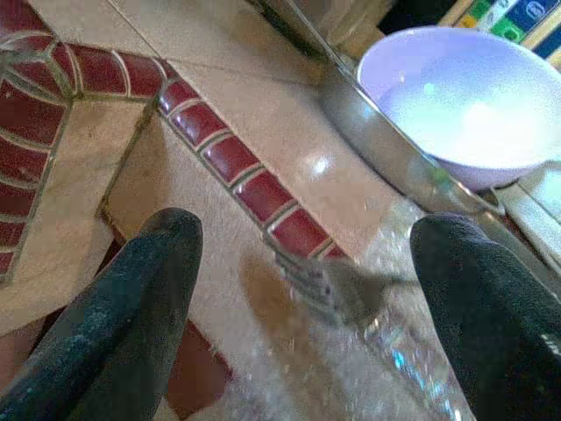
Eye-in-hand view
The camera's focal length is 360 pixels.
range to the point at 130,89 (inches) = 5
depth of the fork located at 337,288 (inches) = 5
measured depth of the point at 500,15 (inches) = 15
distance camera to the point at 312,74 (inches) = 13
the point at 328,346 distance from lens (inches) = 5
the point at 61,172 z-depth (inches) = 5
